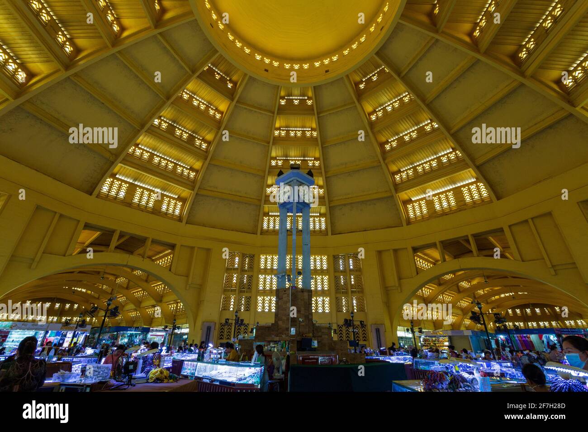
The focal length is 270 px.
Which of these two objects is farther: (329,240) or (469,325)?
(469,325)

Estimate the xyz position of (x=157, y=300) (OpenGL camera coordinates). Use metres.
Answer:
(-13.68, -8.43, -26.61)

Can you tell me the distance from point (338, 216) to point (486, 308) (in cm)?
3126

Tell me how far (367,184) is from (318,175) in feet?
14.3

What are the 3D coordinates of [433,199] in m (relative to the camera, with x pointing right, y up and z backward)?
(11.50, 1.33, -22.02)

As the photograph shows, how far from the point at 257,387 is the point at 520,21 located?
62.3ft

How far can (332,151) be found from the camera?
2270cm

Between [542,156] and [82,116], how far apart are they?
28059mm

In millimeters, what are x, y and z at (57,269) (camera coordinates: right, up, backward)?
(-14330, -3250, -16141)

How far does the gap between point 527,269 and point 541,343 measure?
60.1 ft

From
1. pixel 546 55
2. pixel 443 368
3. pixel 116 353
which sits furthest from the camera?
pixel 546 55

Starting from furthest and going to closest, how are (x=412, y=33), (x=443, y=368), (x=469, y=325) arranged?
(x=469, y=325)
(x=412, y=33)
(x=443, y=368)

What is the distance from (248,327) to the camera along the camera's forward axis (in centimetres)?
2081

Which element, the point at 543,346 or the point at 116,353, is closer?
the point at 116,353

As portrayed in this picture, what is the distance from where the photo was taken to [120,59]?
50.5ft

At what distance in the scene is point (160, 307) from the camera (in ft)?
92.1

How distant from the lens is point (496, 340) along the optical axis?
30453mm

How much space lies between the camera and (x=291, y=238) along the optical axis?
24.5 m

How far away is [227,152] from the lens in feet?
72.7

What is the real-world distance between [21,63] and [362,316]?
2585 cm

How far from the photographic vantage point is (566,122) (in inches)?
584

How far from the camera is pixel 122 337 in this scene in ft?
104

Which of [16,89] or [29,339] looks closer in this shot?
[29,339]
